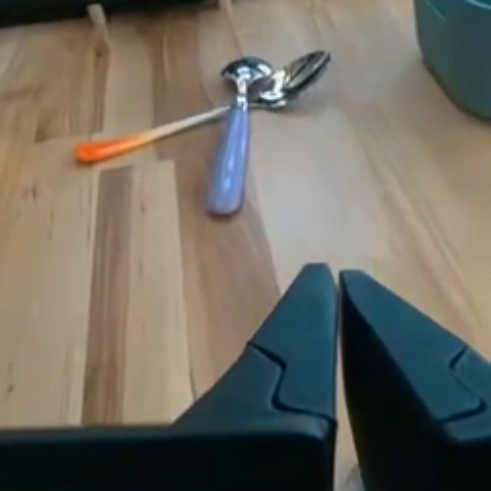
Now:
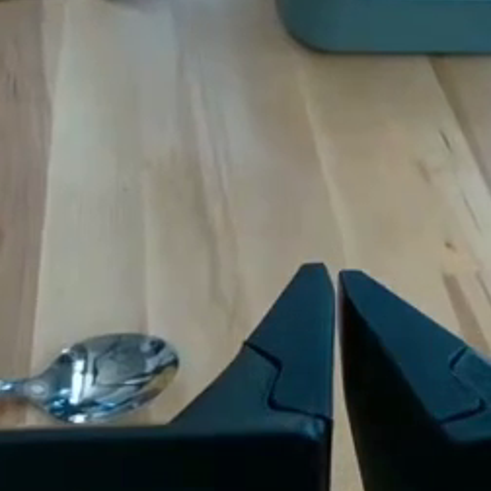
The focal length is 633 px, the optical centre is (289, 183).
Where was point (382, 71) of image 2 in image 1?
out of view
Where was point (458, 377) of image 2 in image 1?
on the gripper
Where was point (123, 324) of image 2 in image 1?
hidden
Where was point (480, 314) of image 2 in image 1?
out of view
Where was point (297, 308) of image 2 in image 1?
on the gripper
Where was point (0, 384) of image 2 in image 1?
out of view
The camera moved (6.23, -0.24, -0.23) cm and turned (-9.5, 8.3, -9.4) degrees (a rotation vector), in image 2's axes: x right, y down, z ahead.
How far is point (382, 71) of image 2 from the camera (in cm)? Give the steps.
In image 1: out of view, so can't triangulate
Depth ≈ 38.7 cm
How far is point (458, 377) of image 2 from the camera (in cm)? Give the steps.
In image 1: it moves with the camera, so can't triangulate
Depth ≈ 6.7 cm
